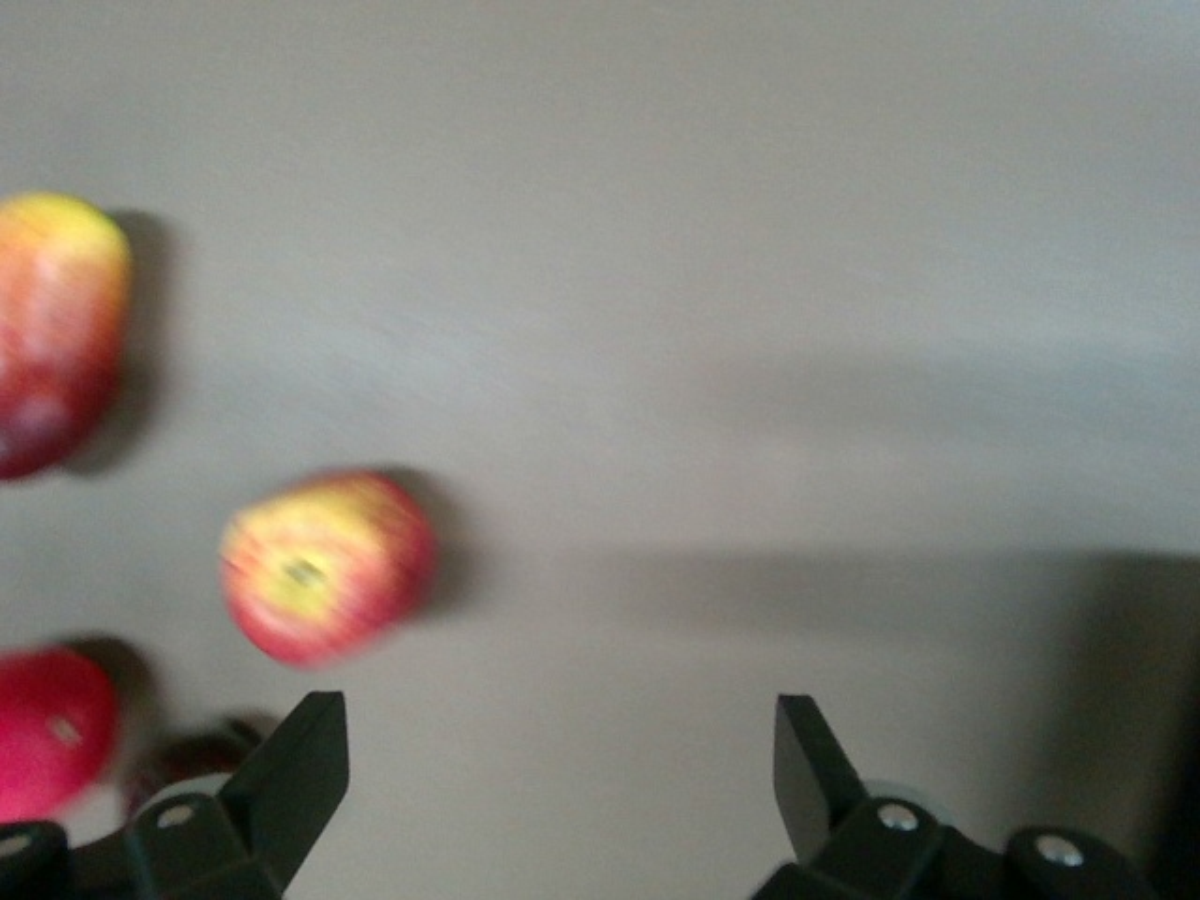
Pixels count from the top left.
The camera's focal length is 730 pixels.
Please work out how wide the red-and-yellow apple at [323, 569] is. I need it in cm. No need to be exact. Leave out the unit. 8
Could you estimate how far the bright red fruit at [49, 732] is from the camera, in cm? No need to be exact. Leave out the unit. 29
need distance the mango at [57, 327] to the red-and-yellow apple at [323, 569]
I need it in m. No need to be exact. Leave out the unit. 0.14
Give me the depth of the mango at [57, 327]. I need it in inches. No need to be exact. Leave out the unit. 11
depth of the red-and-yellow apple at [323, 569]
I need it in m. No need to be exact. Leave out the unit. 0.25
